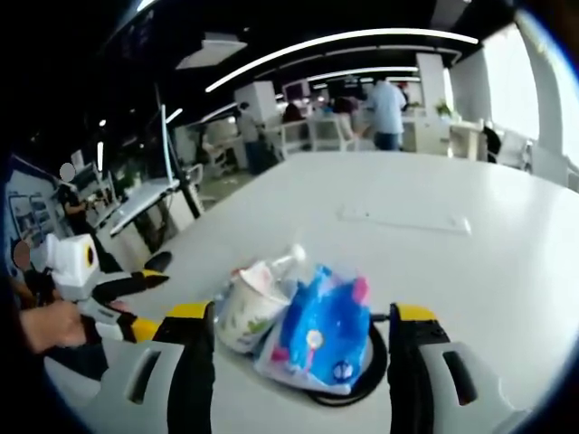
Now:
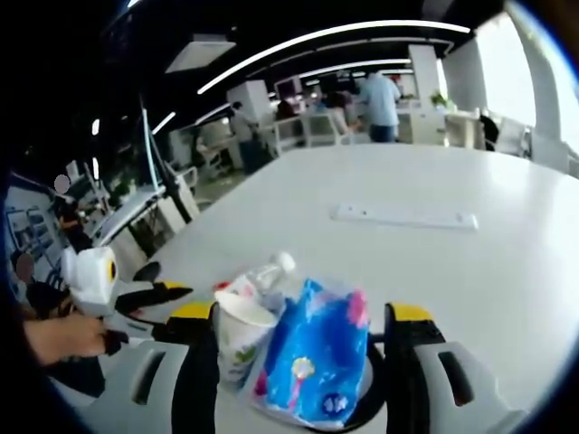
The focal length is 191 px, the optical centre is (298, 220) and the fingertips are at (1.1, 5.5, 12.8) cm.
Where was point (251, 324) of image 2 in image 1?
[268, 297]
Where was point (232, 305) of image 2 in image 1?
[252, 280]
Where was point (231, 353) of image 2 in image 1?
[243, 322]
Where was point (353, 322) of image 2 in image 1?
[357, 302]
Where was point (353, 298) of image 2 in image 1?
[358, 283]
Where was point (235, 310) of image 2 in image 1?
[254, 284]
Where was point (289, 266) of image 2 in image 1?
[300, 256]
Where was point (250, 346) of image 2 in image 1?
[262, 318]
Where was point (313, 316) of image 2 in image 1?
[324, 296]
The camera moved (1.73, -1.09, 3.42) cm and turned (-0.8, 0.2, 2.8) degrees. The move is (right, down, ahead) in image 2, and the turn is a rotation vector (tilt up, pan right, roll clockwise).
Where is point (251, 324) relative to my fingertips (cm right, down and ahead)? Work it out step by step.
In image 1: (268, 297)
Lens distortion: too large to triangulate
Depth by eye ≈ 14.2 cm
Right of the camera ≈ -4.0 cm
Down from the camera ≈ 8.8 cm
Offset = (right, down, depth) - fingertips = (-4.0, 8.8, 14.2) - (1.1, 5.5, 12.8) = (-5.1, 3.3, 1.4) cm
Between the fingers? no
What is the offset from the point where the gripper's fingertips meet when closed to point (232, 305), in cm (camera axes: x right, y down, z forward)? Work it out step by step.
In image 1: (252, 280)
Lens distortion: too large to triangulate
Depth by eye ≈ 15.4 cm
Right of the camera ≈ -6.0 cm
Down from the camera ≈ 7.7 cm
Offset = (right, down, depth) - fingertips = (-6.0, 7.7, 15.4) - (1.1, 5.5, 12.8) = (-7.1, 2.2, 2.6) cm
Between the fingers? no
